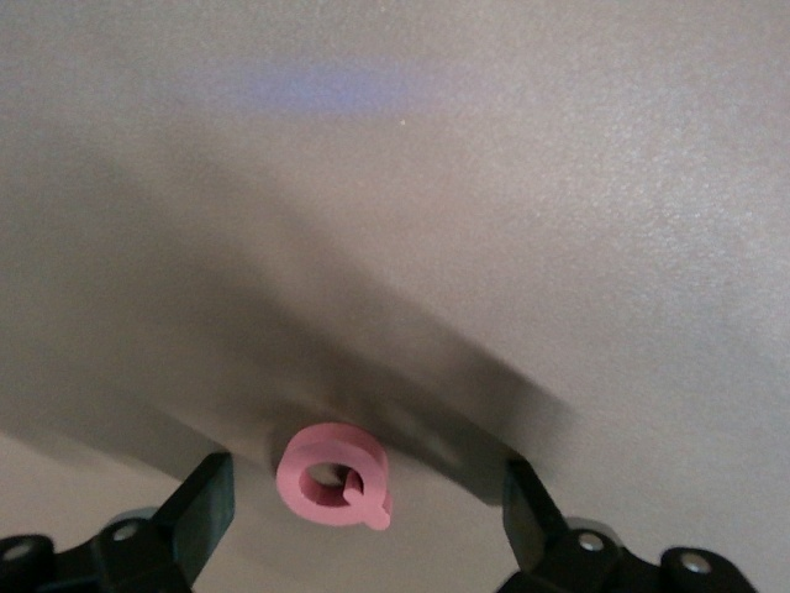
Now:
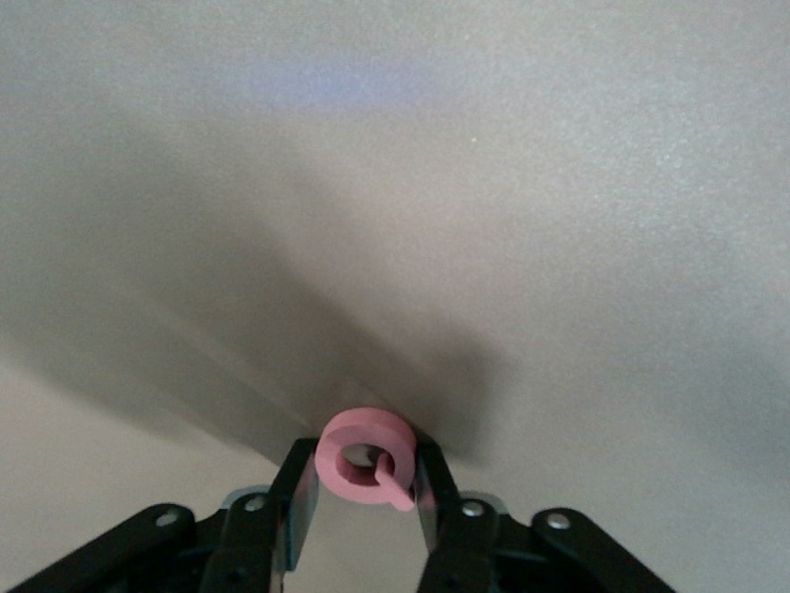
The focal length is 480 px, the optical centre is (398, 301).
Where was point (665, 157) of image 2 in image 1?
[610, 128]
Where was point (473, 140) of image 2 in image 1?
[399, 123]
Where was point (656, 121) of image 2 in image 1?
[595, 89]
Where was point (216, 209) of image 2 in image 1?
[130, 219]
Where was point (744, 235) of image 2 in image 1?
[703, 207]
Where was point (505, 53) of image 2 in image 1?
[424, 25]
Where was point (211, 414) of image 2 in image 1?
[154, 441]
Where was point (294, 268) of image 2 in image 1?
[222, 278]
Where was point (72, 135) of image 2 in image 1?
out of view
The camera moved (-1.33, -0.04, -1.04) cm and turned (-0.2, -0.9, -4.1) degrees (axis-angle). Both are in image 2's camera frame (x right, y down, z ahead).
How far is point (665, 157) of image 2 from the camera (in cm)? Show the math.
In image 1: (610, 128)
Lens distortion: small
Without the rotation = (610, 128) rotated by (0.2, 0.9, 4.1) degrees = (631, 141)
Disparity in x = 631 - 665 = -34 px
Pixels from centre = 631 - 398 = 233 px
Depth = (focal length * move right - pixels from centre * move ahead) / disparity = (480 * (-1.33) - 233 * (-1.04)) / (-34) = (-638.4 - (-242.32)) / (-34) = -396.08 / (-34) = 11.6 cm
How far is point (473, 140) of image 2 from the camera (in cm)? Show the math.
In image 1: (399, 123)
Lens distortion: small
Without the rotation = (399, 123) rotated by (0.2, 0.9, 4.1) degrees = (419, 122)
Disparity in x = 419 - 473 = -54 px
Pixels from centre = 419 - 398 = 21 px
Depth = (focal length * move right - pixels from centre * move ahead) / disparity = (480 * (-1.33) - 21 * (-1.04)) / (-54) = (-638.4 - (-21.84)) / (-54) = -616.56 / (-54) = 11.4 cm
